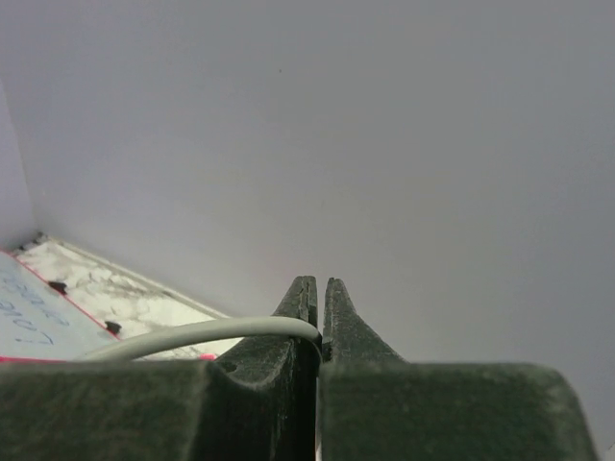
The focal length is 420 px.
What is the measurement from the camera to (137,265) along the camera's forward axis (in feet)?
2.945

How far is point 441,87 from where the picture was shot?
0.480 meters

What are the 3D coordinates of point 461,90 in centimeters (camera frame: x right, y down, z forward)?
(17.9, -16.3, 47.2)

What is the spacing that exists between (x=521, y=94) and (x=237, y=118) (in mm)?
383

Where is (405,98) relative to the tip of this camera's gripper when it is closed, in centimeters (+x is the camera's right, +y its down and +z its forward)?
(11.5, -18.2, 35.5)

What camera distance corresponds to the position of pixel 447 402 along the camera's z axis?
0.099 feet

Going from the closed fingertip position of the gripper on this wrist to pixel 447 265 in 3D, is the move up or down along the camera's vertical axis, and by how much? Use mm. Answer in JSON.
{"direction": "down", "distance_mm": 31}

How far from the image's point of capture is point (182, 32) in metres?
0.596

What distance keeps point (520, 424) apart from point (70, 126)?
0.899m

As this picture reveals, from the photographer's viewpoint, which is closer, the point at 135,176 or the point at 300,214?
the point at 300,214

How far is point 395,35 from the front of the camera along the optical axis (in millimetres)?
475

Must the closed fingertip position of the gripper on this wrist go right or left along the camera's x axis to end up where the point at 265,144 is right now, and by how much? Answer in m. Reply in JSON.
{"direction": "left", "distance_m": 0.067}

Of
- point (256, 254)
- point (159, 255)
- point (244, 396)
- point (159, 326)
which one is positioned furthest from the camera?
point (159, 255)

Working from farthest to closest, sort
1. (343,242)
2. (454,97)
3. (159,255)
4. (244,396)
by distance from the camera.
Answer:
(159,255) → (343,242) → (454,97) → (244,396)

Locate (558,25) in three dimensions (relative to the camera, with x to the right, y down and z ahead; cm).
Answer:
(25.5, -20.9, 40.4)

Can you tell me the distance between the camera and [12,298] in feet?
2.075

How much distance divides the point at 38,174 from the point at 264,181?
535 millimetres

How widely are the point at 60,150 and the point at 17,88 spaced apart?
0.124m

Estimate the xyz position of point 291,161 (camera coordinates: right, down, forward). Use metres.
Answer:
(-0.022, -0.101, 0.619)

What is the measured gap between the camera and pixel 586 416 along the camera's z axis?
613 millimetres

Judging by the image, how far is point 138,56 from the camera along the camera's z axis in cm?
64.8

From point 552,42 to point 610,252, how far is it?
0.265m

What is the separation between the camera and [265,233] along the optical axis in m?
0.708

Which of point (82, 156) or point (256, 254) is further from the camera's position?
point (82, 156)

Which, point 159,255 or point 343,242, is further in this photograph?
point 159,255

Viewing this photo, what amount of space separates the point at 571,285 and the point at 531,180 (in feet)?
0.534

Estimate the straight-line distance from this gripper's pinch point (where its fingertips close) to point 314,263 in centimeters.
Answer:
54.7
